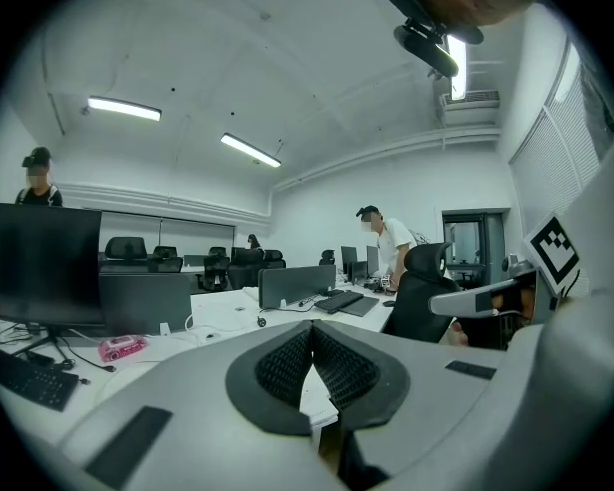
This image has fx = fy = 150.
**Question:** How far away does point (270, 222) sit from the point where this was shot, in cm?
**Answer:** 426.9 cm

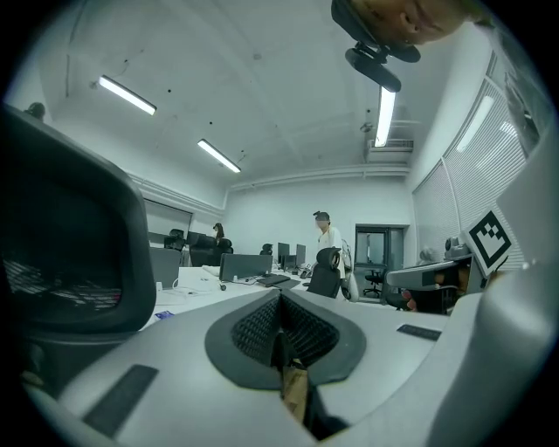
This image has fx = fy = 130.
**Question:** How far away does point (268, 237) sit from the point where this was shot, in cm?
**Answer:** 338.4 cm

